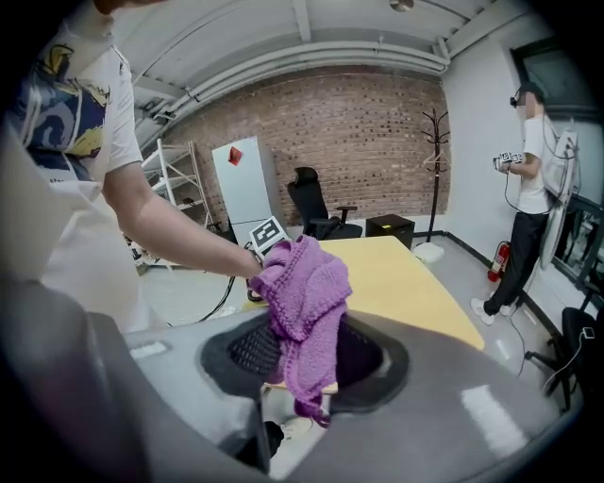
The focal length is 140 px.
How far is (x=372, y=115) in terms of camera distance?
4.463ft

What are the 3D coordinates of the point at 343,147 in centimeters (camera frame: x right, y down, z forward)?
(47.8, -118.3, 160.1)

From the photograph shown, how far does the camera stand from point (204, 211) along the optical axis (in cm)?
216.3

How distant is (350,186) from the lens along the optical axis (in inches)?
71.37

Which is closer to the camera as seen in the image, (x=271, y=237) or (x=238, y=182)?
(x=271, y=237)

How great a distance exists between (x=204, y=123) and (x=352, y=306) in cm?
285.2

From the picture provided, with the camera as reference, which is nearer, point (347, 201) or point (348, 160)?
point (348, 160)

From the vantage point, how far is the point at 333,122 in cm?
146.8

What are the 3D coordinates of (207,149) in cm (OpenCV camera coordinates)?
(-152.4, -140.4, 172.3)

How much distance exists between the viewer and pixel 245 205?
1435 mm

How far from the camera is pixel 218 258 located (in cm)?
23.6

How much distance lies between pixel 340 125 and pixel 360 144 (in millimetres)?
347

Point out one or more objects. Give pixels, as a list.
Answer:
- purple knit cloth (305, 302)

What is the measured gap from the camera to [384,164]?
63.86 inches

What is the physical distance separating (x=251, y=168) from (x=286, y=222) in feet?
3.308

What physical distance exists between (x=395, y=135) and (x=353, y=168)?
75.0 centimetres

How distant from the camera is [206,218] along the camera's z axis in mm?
2051

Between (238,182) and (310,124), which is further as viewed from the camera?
(310,124)
